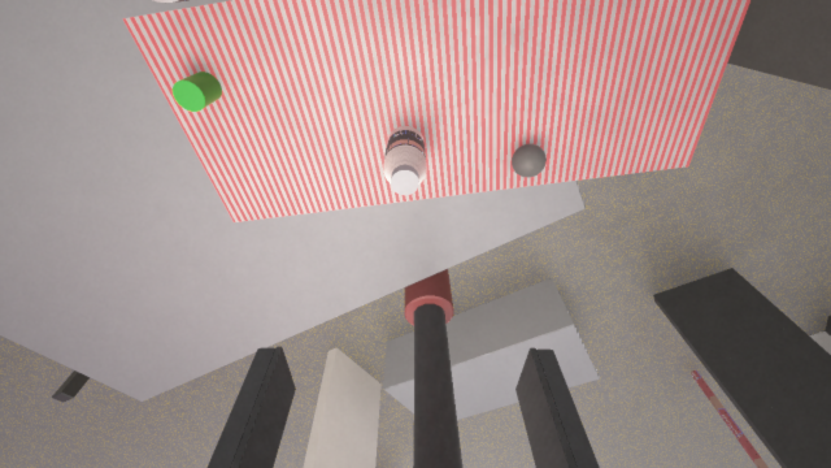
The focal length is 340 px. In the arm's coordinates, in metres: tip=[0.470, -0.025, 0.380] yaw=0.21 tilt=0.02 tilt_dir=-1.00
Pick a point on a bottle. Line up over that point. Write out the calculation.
Bottle: at (405, 160)
Spot straight below the gripper: (408, 87)
Gap right in the picture ~ -0.002 m
Gap up in the picture ~ -0.054 m
Picture right, in the arm's axes = (cos(yaw), sin(yaw)) = (cos(0.21), sin(0.21)) = (0.978, 0.208)
Picture up, in the arm's axes = (-sin(yaw), cos(yaw)) = (-0.208, 0.978)
Move = gap right * picture right + gap up * picture up = -0.002 * (0.978, 0.208) + (-0.054) * (-0.208, 0.978) = (0.009, -0.053) m
New position = tip + move = (0.470, -0.025) + (0.009, -0.053) = (0.479, -0.078) m
Length of the move = sqrt(0.009**2 + (-0.053)**2) = 0.054 m
Lined up before the move (within 0.02 m)? 0.054 >= 0.02, so no
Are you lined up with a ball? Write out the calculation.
Ball: at (529, 160)
Spot straight below the gripper: (408, 87)
Gap right in the picture ~ 0.149 m
Gap up in the picture ~ -0.073 m
Picture right, in the arm's axes = (cos(yaw), sin(yaw)) = (cos(0.21), sin(0.21)) = (0.978, 0.208)
Picture up, in the arm's axes = (-sin(yaw), cos(yaw)) = (-0.208, 0.978)
Move = gap right * picture right + gap up * picture up = 0.149 * (0.978, 0.208) + (-0.073) * (-0.208, 0.978) = (0.161, -0.040) m
New position = tip + move = (0.470, -0.025) + (0.161, -0.040) = (0.631, -0.065) m
Length of the move = sqrt(0.161**2 + (-0.040)**2) = 0.166 m
Lined up (within 0.02 m)? 0.166 >= 0.02, so no
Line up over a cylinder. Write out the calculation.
Cylinder: at (196, 91)
Spot straight below the gripper: (408, 87)
Gap right in the picture ~ -0.224 m
Gap up in the picture ~ 0.003 m
Picture right, in the arm's axes = (cos(yaw), sin(yaw)) = (cos(0.21), sin(0.21)) = (0.978, 0.208)
Picture up, in the arm's axes = (-sin(yaw), cos(yaw)) = (-0.208, 0.978)
Move = gap right * picture right + gap up * picture up = -0.224 * (0.978, 0.208) + 0.003 * (-0.208, 0.978) = (-0.220, -0.044) m
New position = tip + move = (0.470, -0.025) + (-0.220, -0.044) = (0.250, -0.069) m
Length of the move = sqrt((-0.220)**2 + (-0.044)**2) = 0.224 m
Lined up before the move (within 0.02 m)? 0.224 >= 0.02, so no
